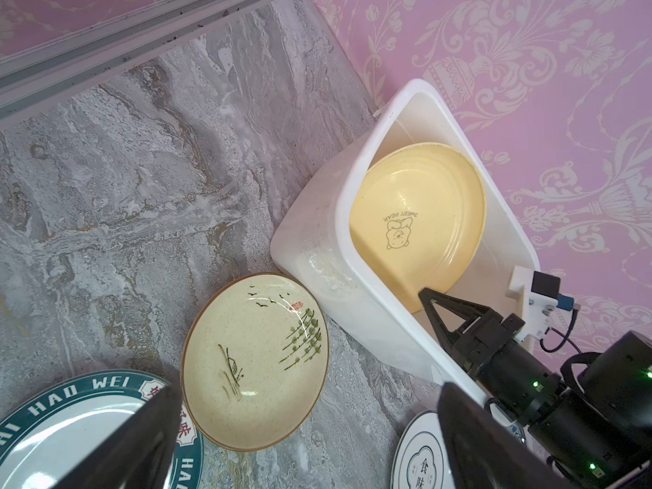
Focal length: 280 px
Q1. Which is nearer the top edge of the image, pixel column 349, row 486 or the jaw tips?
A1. The jaw tips

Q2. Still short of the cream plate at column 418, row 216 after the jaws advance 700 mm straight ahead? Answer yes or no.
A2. No

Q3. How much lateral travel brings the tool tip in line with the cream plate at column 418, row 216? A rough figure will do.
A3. Right by 145 mm

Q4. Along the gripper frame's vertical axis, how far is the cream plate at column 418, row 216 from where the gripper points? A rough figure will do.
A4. Down by 54 mm

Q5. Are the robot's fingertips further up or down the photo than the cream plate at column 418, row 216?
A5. Down

